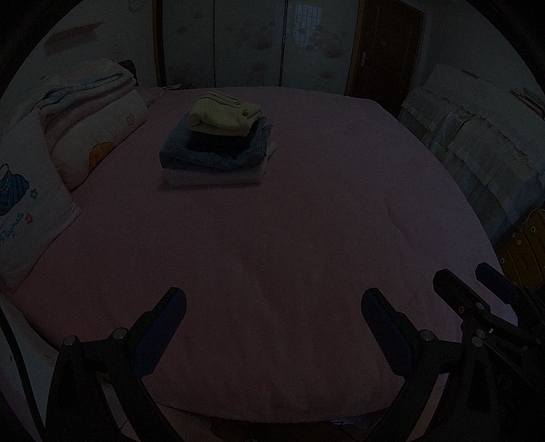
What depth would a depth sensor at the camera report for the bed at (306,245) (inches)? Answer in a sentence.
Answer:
The bed at (306,245) appears at a camera distance of 15.5 inches.
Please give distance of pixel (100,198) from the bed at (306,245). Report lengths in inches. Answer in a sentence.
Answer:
Between pixel (100,198) and the bed at (306,245), the distance is 23.5 inches.
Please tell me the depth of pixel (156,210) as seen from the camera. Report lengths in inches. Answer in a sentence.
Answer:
From where the picture was taken, pixel (156,210) is about 17.3 inches away.
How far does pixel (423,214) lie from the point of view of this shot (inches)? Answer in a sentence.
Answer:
The image puts pixel (423,214) at a depth of 18.6 inches.
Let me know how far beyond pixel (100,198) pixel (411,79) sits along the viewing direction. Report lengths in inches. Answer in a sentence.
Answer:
Pixel (411,79) is farther from the camera than pixel (100,198) by 55.4 inches.
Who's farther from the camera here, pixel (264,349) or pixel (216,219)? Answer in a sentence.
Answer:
Looking at pixel (264,349) and pixel (216,219), the one further back is pixel (216,219).
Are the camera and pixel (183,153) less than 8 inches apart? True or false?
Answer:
false
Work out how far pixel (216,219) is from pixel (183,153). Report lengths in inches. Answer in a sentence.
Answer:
From pixel (216,219) to pixel (183,153) it is 7.2 inches.
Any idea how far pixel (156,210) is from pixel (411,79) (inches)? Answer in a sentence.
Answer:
The vector from pixel (156,210) to pixel (411,79) has a length of 133.8 inches.
